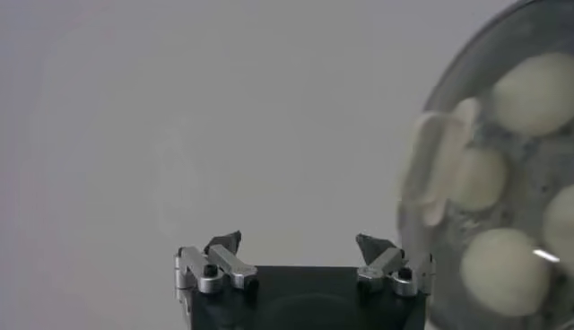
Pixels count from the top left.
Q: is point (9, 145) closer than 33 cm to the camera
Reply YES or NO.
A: NO.
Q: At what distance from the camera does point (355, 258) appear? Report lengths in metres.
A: 0.613 m.
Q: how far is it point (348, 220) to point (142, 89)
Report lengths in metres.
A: 0.476 m.
